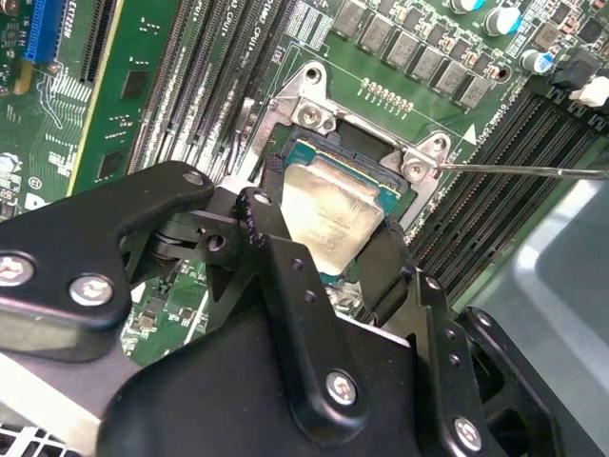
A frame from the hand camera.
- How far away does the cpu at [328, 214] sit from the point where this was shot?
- I'd estimate 14.4 centimeters.
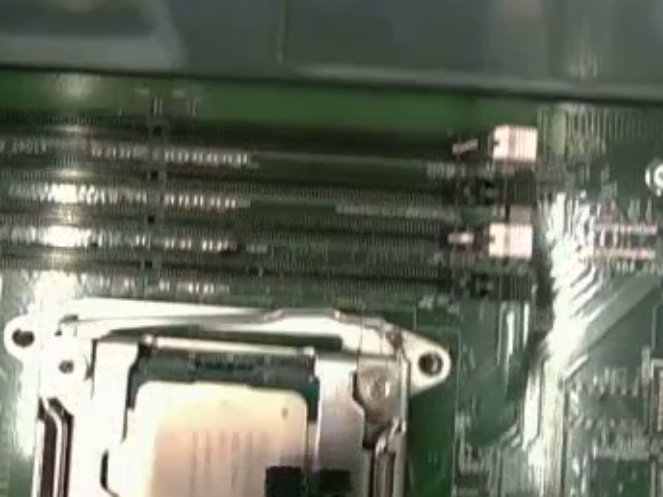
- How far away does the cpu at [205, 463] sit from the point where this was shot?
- I'd estimate 16.9 centimeters.
